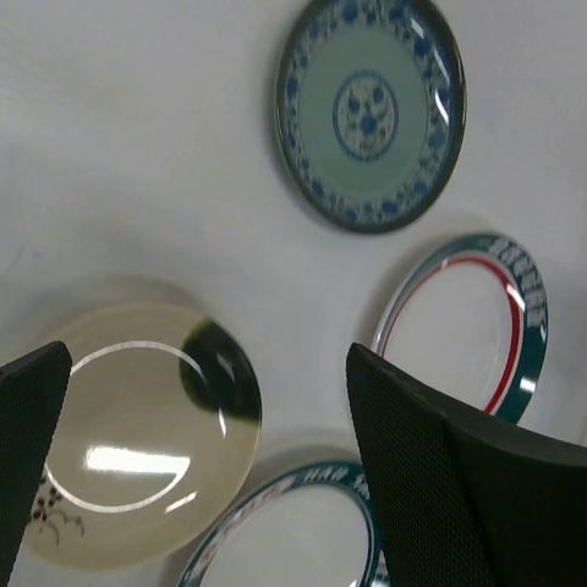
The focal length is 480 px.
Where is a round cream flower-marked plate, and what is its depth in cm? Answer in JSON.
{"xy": [154, 445], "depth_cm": 27.1}
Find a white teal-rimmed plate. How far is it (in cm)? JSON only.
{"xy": [464, 323], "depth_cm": 37.3}
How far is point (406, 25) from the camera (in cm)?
29.5
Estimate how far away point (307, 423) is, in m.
0.33
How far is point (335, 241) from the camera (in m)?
0.31
